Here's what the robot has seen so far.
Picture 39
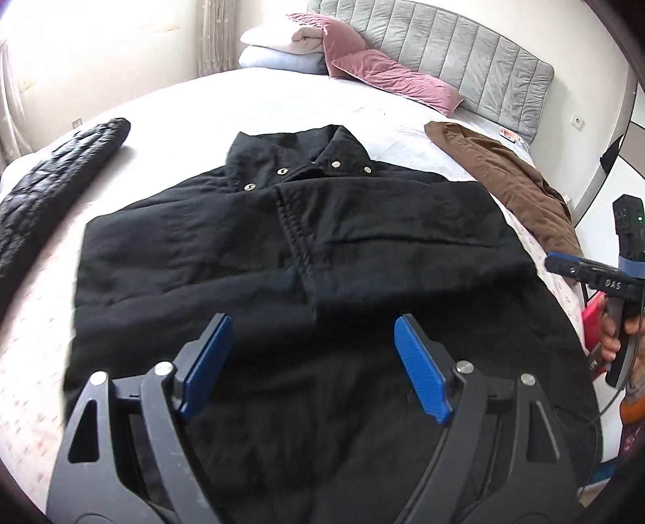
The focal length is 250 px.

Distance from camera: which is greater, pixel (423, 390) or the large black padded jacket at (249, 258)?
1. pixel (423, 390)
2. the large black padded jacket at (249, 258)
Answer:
2
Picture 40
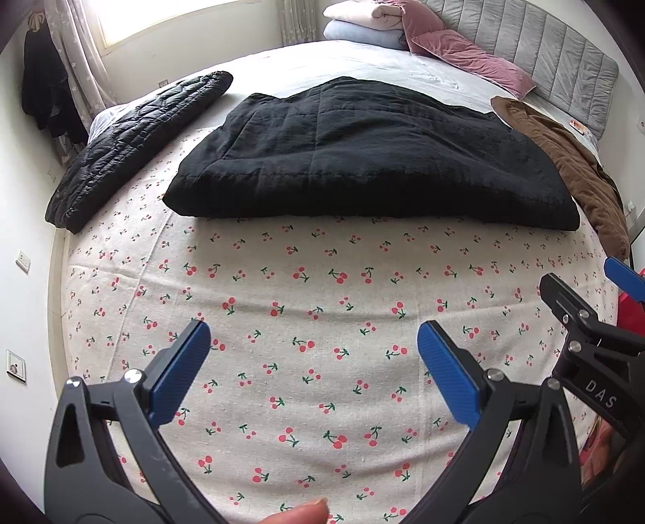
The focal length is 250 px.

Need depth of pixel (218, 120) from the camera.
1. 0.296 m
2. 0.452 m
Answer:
2
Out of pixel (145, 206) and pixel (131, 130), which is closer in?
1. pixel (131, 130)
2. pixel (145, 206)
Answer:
2
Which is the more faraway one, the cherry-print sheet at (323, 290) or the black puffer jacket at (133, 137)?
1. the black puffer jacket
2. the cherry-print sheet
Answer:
1
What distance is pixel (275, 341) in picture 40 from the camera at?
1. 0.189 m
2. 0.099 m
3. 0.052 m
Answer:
1
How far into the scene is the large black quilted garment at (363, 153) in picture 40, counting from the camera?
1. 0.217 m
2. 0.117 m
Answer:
1
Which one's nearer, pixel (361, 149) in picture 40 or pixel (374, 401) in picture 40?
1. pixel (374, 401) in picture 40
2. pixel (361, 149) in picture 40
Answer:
1
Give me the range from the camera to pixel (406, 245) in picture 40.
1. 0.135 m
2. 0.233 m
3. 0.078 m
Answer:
2
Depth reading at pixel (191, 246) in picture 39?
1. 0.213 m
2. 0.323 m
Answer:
1
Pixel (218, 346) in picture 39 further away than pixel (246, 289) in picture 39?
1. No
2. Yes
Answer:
1
